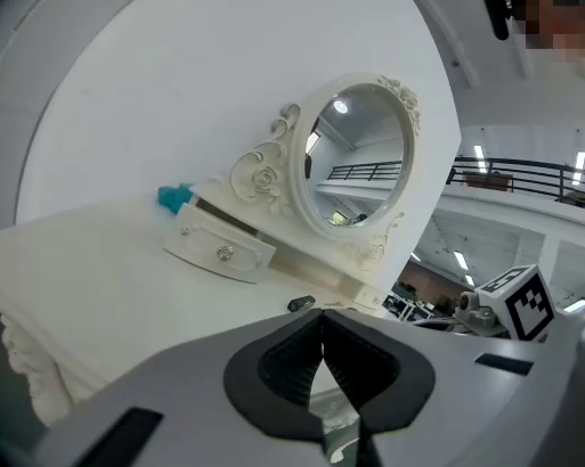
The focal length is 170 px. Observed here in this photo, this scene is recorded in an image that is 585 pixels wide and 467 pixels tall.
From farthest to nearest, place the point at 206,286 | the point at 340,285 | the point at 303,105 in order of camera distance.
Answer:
the point at 340,285 → the point at 303,105 → the point at 206,286

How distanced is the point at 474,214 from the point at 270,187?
3.188 metres

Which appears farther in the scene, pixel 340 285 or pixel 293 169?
pixel 340 285

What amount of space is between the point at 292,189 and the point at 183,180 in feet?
0.991

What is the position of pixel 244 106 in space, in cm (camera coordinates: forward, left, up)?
(42.0, 14.6, 35.6)

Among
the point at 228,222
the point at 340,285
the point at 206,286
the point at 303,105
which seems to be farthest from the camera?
the point at 340,285

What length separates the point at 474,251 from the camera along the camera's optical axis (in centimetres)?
265.4

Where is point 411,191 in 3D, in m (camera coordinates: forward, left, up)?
(0.640, -0.520, 0.185)

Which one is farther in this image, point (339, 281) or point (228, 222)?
point (339, 281)

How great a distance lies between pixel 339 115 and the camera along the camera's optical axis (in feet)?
1.676

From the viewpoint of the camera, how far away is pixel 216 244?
0.841ft

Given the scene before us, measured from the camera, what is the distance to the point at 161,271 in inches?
7.78

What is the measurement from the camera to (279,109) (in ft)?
1.477

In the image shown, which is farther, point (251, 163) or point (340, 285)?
point (340, 285)

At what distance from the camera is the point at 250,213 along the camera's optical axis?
18.73 inches

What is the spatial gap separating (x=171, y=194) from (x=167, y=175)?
0.244 feet

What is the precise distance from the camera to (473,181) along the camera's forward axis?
212.9 cm

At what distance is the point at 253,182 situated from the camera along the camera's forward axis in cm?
44.6

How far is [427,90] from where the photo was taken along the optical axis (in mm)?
544

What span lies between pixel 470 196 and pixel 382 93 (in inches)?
112.50

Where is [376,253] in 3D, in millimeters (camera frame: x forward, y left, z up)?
(659, -348, -86)

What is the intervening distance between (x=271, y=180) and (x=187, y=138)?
0.853ft

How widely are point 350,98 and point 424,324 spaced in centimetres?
67.7
